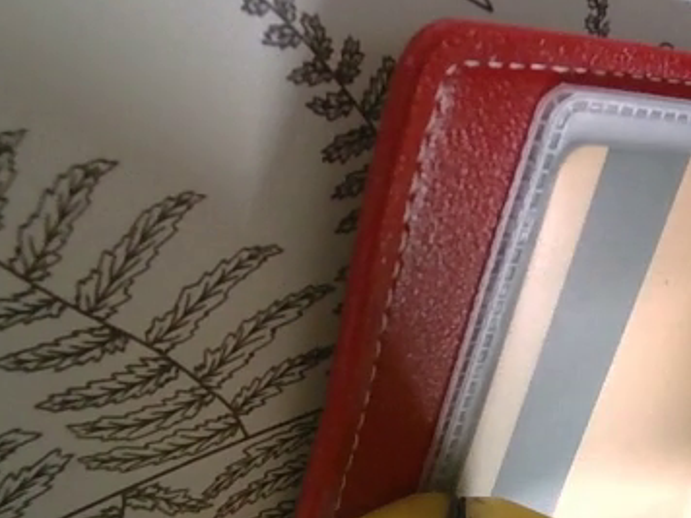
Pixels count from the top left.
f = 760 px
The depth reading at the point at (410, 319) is 0.078 meters.
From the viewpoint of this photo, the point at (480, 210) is 0.075 meters away.
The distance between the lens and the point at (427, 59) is 0.067 meters.
